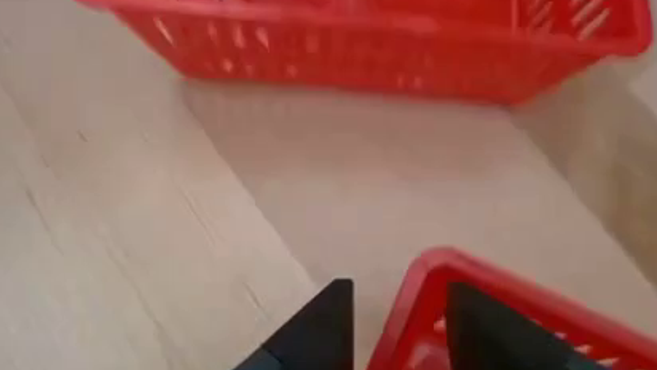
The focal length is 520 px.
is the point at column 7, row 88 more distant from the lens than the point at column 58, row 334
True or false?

True

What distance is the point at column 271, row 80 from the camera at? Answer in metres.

0.190

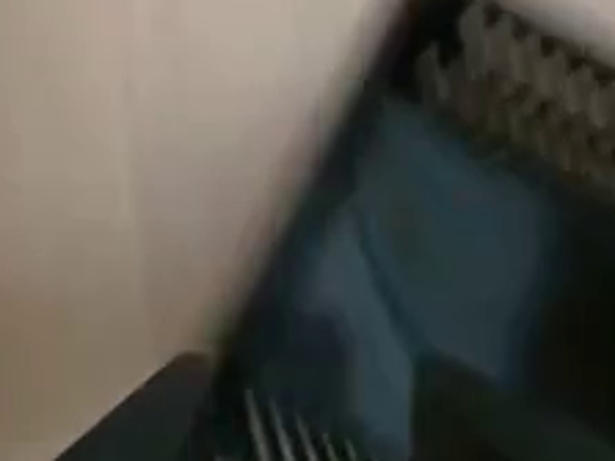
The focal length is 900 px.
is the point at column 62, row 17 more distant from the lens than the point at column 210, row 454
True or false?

True

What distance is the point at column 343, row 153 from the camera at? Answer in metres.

0.235

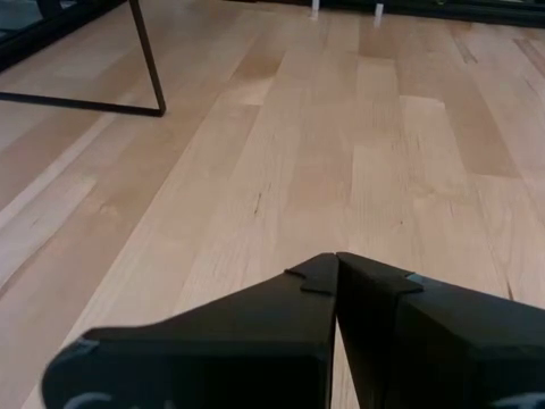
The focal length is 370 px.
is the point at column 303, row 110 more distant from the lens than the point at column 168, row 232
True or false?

True

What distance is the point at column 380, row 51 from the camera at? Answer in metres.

0.528

